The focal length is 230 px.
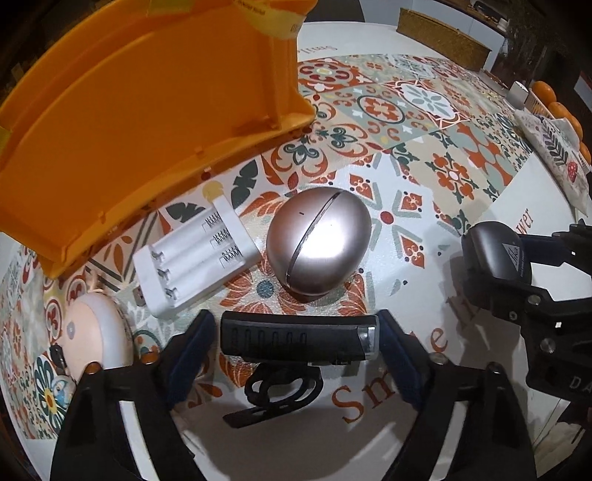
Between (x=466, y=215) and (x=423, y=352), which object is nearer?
(x=423, y=352)

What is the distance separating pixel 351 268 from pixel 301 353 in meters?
0.048

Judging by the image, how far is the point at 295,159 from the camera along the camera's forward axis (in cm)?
16.2

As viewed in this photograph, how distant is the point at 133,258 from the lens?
0.120 m

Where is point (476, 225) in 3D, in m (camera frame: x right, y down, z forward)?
(0.105, -0.015, 0.099)

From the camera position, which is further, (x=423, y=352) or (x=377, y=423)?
(x=377, y=423)

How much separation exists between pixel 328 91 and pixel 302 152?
108mm

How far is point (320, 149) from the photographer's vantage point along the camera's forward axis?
0.166m

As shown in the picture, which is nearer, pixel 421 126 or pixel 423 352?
pixel 423 352

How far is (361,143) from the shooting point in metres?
0.167

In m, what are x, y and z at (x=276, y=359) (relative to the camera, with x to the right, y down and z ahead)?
(-0.007, 0.046, 0.090)

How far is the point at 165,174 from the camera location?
0.142 m

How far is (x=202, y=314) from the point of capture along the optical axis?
0.345 feet

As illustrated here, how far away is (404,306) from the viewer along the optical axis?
0.122m

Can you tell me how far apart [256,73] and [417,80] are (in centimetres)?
27.9

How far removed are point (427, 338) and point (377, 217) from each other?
85 millimetres

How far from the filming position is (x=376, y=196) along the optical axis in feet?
0.490

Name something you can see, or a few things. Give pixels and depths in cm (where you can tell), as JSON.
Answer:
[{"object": "woven box", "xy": [444, 41]}, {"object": "orange divided basket", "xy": [130, 130], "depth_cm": 9.6}, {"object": "rose-gold egg-shaped case", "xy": [318, 244], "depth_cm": 10.8}, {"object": "printed cloth", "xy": [555, 148]}, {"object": "black bike light", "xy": [296, 339], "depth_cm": 9.2}, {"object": "white battery charger", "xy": [196, 259], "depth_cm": 12.9}]
